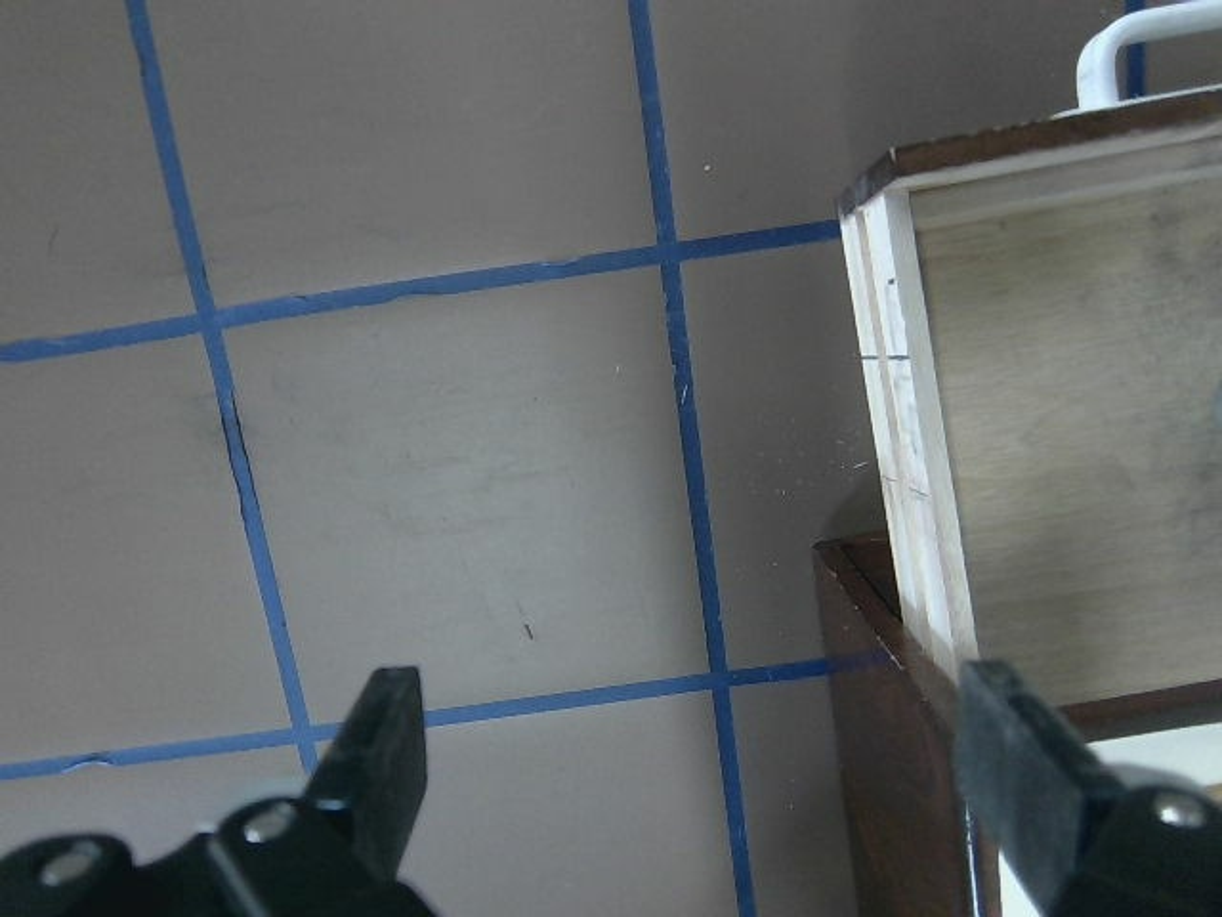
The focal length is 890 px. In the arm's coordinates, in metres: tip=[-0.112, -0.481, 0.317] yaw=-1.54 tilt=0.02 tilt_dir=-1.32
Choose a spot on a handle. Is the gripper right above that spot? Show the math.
Handle: at (1096, 58)
Going straight down, the gripper lands at: (647, 411)
Gap right in the image ≈ 0.150 m
Gap up in the image ≈ 0.138 m
Image right, in the arm's axes = (cos(yaw), sin(yaw)) = (cos(-1.54), sin(-1.54)) = (0.031, -1.000)
Image up, in the arm's axes = (-sin(yaw), cos(yaw)) = (1.000, 0.031)
Move = gap right × image right + gap up × image up = 0.150 × (0.031, -1.000) + 0.138 × (1.000, 0.031) = (0.143, -0.146) m
Goal = tip + move = (-0.112, -0.481) + (0.143, -0.146) = (0.031, -0.627) m
Length of the move = √(0.143² + (-0.146)²) = 0.204 m
Lined up (within 0.02 m)? 0.204 ≥ 0.02, so no
